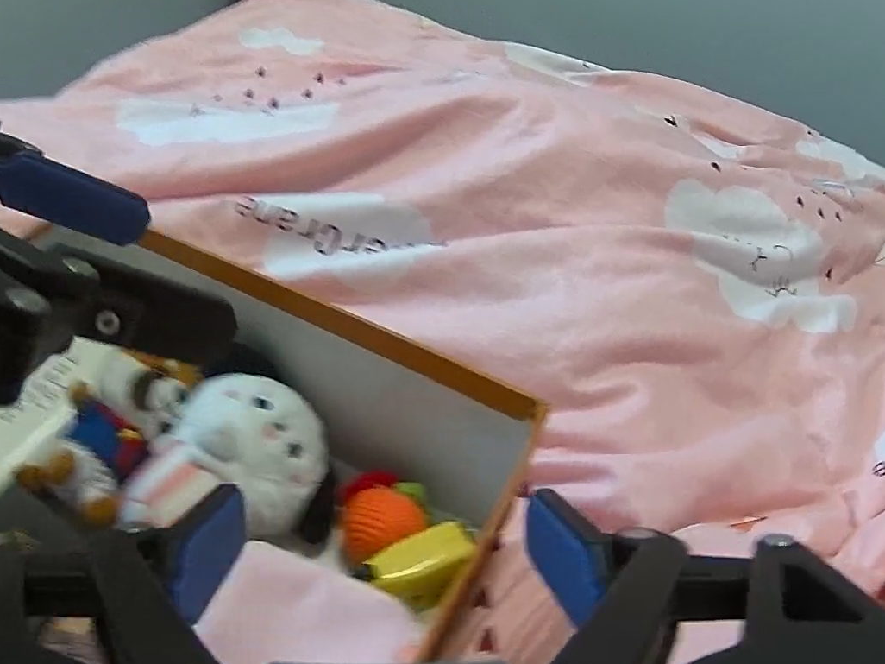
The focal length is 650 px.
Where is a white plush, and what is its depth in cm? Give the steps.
Position in the image: (252, 432)
Edges: (206, 380), (308, 504)
Size in the image = √((308 - 206)² + (504 - 380)²) = 161 px
True size ≈ 8.1 cm
Depth = focal length · true size / size in the image = 650 · 8.1 / 161 = 32.7 cm
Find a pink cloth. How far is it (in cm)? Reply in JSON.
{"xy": [755, 326], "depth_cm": 45.3}
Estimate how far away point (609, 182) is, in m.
0.50
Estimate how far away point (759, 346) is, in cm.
44.6
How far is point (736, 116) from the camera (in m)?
0.85
